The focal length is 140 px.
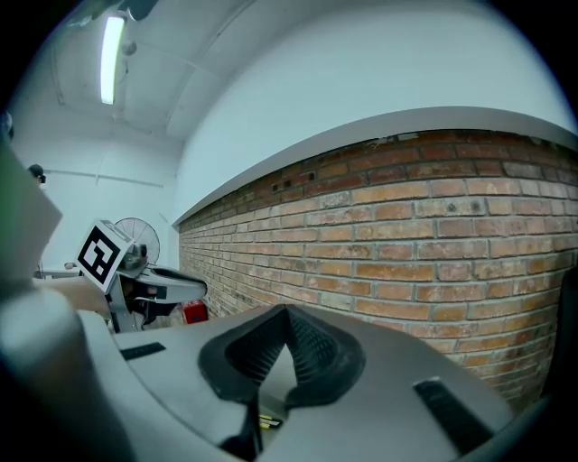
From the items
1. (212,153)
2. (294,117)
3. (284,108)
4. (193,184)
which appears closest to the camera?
(294,117)

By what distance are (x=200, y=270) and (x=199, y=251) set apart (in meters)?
0.19

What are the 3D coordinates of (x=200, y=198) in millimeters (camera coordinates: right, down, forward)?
(-649, -254, 872)

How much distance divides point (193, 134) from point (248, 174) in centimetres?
189.0

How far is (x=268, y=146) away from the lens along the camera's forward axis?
1.485ft

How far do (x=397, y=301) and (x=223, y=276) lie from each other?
950 millimetres

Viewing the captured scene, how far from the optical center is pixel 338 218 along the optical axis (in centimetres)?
43.5

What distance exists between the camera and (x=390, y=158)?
13.11 inches

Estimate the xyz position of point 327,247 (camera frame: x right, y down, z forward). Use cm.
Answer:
(12.9, 5.0, 45.1)

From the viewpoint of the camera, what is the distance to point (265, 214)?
2.115ft

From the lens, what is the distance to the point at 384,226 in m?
0.35

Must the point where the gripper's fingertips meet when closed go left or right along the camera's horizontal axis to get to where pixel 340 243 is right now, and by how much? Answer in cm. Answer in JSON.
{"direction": "right", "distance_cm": 17.1}

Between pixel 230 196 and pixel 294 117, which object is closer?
pixel 294 117

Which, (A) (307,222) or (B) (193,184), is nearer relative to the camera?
(A) (307,222)

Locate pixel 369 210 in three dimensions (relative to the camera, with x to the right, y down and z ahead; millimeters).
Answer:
(243, -68, 375)

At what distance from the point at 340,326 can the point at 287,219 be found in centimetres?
50.5

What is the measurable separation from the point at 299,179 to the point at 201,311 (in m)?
1.36

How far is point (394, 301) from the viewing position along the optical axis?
311 mm

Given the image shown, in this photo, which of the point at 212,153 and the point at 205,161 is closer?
the point at 212,153

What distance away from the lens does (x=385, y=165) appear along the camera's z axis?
0.34 metres

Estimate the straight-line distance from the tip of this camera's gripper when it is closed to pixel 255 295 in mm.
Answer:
635

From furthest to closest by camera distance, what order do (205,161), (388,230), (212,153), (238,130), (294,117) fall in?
1. (205,161)
2. (212,153)
3. (238,130)
4. (294,117)
5. (388,230)

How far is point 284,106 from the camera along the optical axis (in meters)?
0.42

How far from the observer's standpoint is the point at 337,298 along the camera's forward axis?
415 mm

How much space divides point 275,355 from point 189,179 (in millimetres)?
1632

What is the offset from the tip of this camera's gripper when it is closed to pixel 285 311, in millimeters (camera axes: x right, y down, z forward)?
(4, 11, -5)

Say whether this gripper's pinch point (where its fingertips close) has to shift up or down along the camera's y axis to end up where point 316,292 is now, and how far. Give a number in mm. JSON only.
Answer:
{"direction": "down", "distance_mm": 162}
